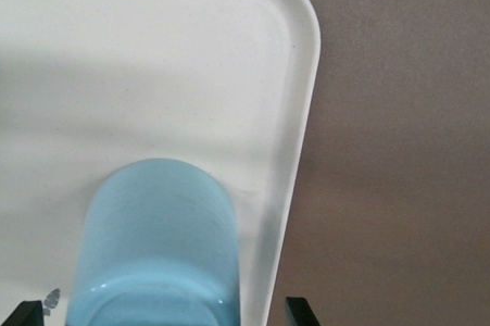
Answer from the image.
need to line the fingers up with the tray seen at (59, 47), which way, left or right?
Left
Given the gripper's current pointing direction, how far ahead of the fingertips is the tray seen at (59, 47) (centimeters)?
3.0 cm
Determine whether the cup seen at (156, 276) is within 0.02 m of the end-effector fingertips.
Nope
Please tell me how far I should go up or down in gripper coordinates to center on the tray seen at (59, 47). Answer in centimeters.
Up by 10.5 cm
